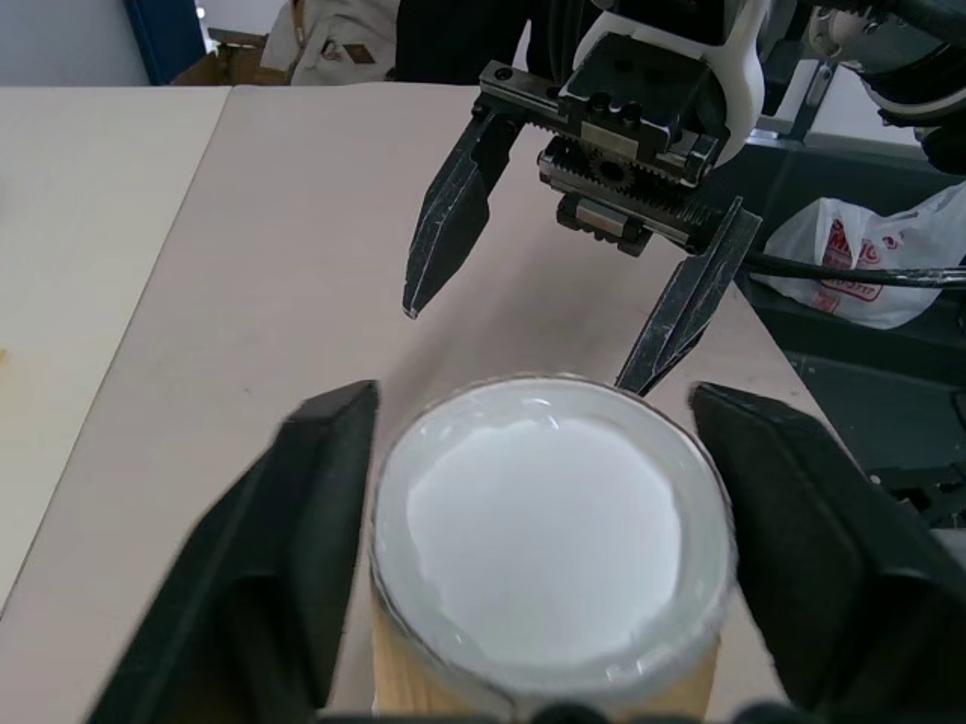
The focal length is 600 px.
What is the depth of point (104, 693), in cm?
5.3
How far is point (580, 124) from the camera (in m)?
0.171
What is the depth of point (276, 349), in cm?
33.0
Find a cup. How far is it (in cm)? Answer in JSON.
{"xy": [551, 546], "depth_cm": 7.5}
